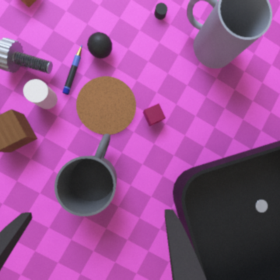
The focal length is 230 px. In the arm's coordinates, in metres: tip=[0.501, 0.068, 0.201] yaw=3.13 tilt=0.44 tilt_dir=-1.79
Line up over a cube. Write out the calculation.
Cube: pixel (154, 114)
Spot straight below the gripper: (110, 181)
Offset right in the image ≈ 0.071 m
Offset up in the image ≈ 0.107 m
Image right, in the arm's axes = (cos(yaw), sin(yaw)) = (cos(3.13), sin(3.13)) = (-1.000, 0.012)
Image up, in the arm's axes = (-sin(yaw), cos(yaw)) = (-0.012, -1.000)
Move = offset right * image right + offset up * image up = 0.071 * (-1.000, 0.012) + 0.107 * (-0.012, -1.000) = (-0.072, -0.106) m
New position = tip + move = (0.501, 0.068) + (-0.072, -0.106) = (0.429, -0.038) m
Distance to move = sqrt((-0.072)^2 + (-0.106)^2) = 0.128 m
Lined up already (within 0.02 m)? 0.128 >= 0.02, so no
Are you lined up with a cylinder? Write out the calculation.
Cylinder: pixel (40, 94)
Spot straight below the gripper: (110, 181)
Offset right in the image ≈ -0.096 m
Offset up in the image ≈ 0.130 m
Image right, in the arm's axes = (cos(yaw), sin(yaw)) = (cos(3.13), sin(3.13)) = (-1.000, 0.012)
Image up, in the arm's axes = (-sin(yaw), cos(yaw)) = (-0.012, -1.000)
Move = offset right * image right + offset up * image up = -0.096 * (-1.000, 0.012) + 0.130 * (-0.012, -1.000) = (0.094, -0.131) m
New position = tip + move = (0.501, 0.068) + (0.094, -0.131) = (0.595, -0.063) m
Distance to move = sqrt(0.094^2 + (-0.131)^2) = 0.161 m
Lined up (within 0.02 m)? 0.161 >= 0.02, so no
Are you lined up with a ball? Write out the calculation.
Ball: pixel (100, 45)
Spot straight below the gripper: (110, 181)
Offset right in the image ≈ -0.014 m
Offset up in the image ≈ 0.211 m
Image right, in the arm's axes = (cos(yaw), sin(yaw)) = (cos(3.13), sin(3.13)) = (-1.000, 0.012)
Image up, in the arm's axes = (-sin(yaw), cos(yaw)) = (-0.012, -1.000)
Move = offset right * image right + offset up * image up = -0.014 * (-1.000, 0.012) + 0.211 * (-0.012, -1.000) = (0.011, -0.211) m
New position = tip + move = (0.501, 0.068) + (0.011, -0.211) = (0.512, -0.143) m
Distance to move = sqrt(0.011^2 + (-0.211)^2) = 0.211 m
Lined up (within 0.02 m)? 0.211 >= 0.02, so no
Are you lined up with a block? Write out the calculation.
Block: pixel (8, 131)
Spot straight below the gripper: (110, 181)
Offset right in the image ≈ -0.138 m
Offset up in the image ≈ 0.078 m
Image right, in the arm's axes = (cos(yaw), sin(yaw)) = (cos(3.13), sin(3.13)) = (-1.000, 0.012)
Image up, in the arm's axes = (-sin(yaw), cos(yaw)) = (-0.012, -1.000)
Move = offset right * image right + offset up * image up = -0.138 * (-1.000, 0.012) + 0.078 * (-0.012, -1.000) = (0.137, -0.080) m
New position = tip + move = (0.501, 0.068) + (0.137, -0.080) = (0.638, -0.012) m
Distance to move = sqrt(0.137^2 + (-0.080)^2) = 0.159 m
Lined up (within 0.02 m)? 0.159 >= 0.02, so no
